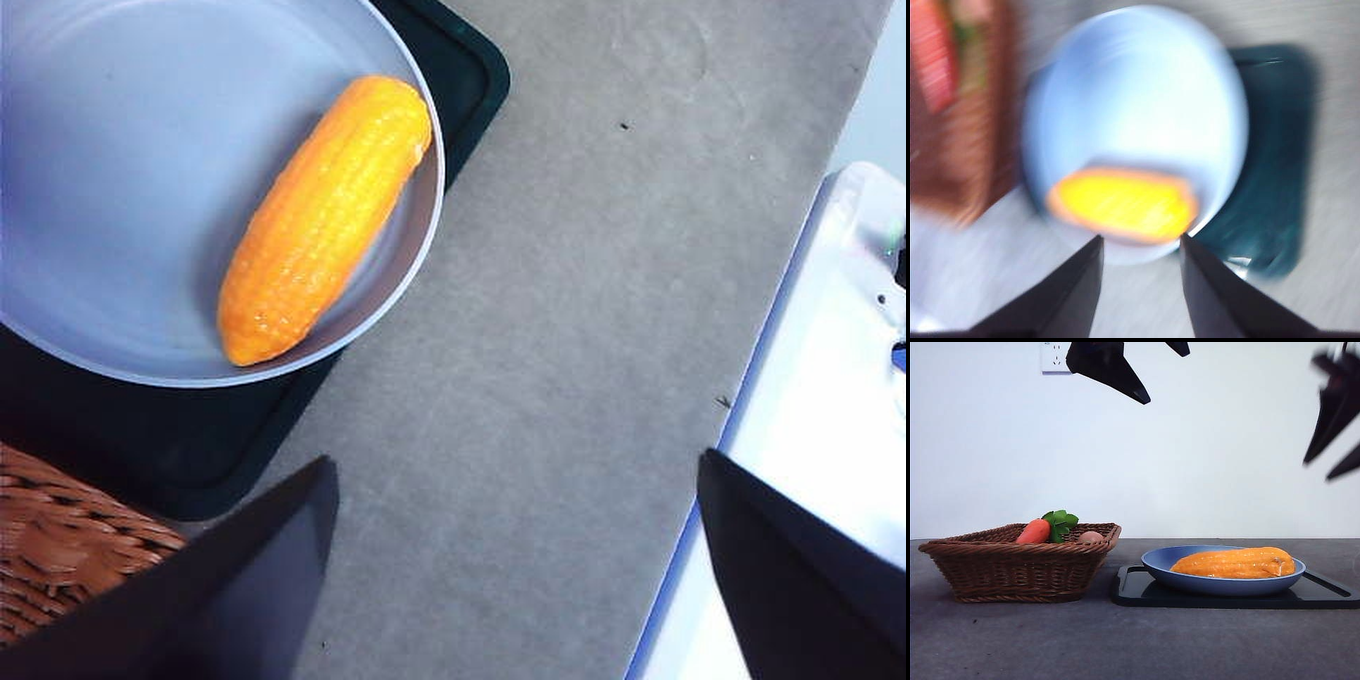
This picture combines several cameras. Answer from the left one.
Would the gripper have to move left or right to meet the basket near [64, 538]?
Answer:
left
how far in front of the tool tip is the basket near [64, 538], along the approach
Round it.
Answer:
9 centimetres
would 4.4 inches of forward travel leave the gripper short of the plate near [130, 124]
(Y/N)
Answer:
Y
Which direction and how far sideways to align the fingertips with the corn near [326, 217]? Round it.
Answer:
left by 8 centimetres
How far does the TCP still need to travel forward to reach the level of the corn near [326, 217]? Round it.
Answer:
18 centimetres
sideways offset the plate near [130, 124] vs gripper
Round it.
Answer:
left by 17 centimetres
